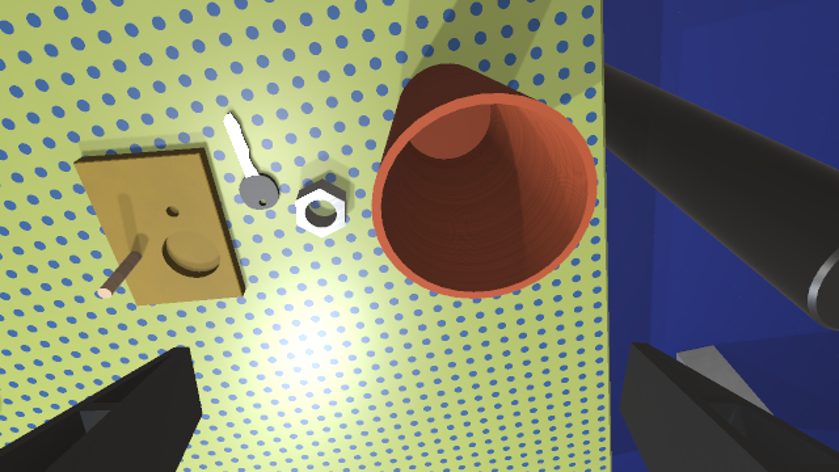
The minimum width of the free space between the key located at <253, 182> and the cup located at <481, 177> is 3 inches.
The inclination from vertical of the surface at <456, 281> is 6 degrees.
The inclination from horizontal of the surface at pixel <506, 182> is 84 degrees.
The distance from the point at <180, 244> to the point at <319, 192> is 4 inches.
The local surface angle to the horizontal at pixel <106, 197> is 0 degrees.
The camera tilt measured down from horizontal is 60 degrees.
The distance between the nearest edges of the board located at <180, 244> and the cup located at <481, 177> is 4 inches.
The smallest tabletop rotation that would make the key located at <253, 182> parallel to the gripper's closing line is 79 degrees.
